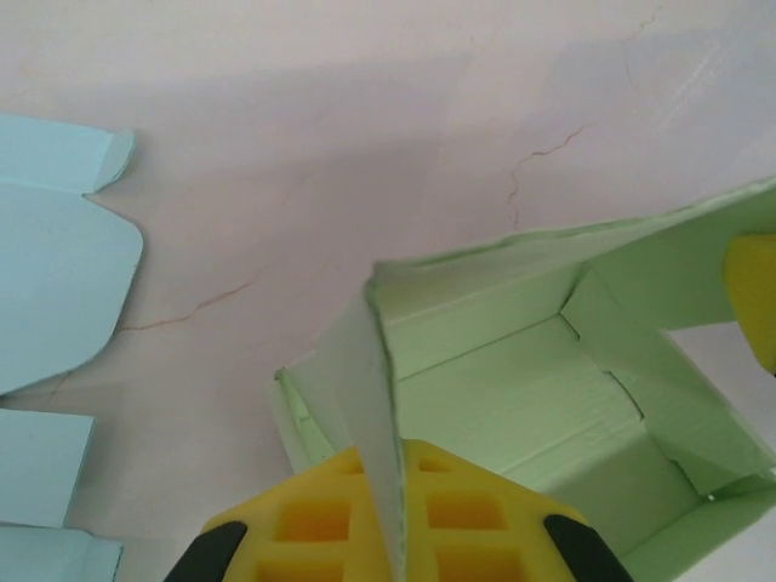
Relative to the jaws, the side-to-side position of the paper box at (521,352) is 2.4 in right.
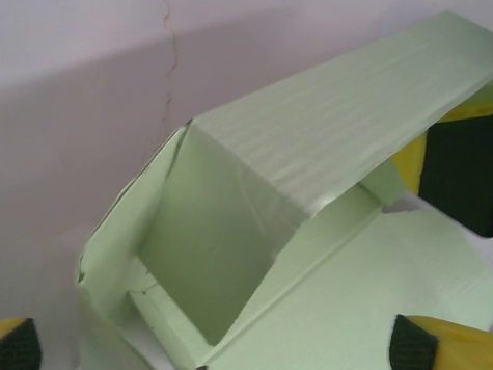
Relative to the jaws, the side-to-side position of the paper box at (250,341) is 0.7 in right.
